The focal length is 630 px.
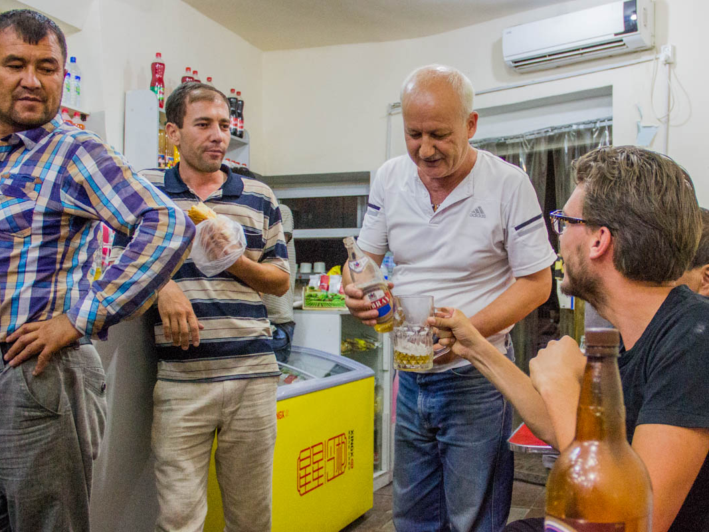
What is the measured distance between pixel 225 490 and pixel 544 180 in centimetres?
358

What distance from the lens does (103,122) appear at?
367 centimetres

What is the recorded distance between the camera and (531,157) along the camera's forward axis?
4777 millimetres

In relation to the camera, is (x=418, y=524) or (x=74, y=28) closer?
(x=418, y=524)

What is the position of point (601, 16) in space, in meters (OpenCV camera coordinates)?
(1.64, -1.66, 4.19)

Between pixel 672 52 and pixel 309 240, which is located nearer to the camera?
pixel 672 52

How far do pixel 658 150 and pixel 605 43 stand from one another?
81 cm

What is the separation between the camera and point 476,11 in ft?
15.2

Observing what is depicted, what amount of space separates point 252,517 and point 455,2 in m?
3.82

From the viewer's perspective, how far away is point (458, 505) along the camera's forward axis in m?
1.59

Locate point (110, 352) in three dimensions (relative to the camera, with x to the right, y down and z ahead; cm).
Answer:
(-73, 26, 187)

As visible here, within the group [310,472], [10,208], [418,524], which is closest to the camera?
[10,208]

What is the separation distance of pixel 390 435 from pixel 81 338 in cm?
291

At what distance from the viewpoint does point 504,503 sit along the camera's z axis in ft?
5.28

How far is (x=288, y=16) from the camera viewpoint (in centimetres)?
475

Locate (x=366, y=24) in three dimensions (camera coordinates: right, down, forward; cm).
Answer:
(9, -188, 489)

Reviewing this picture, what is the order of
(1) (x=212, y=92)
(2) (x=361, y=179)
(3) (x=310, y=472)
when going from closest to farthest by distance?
(1) (x=212, y=92), (3) (x=310, y=472), (2) (x=361, y=179)

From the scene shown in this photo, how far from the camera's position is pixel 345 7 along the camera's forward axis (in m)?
4.58

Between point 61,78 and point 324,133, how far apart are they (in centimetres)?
392

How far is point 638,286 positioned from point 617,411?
528 millimetres

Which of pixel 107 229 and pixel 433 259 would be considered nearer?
pixel 433 259

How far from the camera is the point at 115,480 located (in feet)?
6.29

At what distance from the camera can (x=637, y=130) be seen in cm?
422
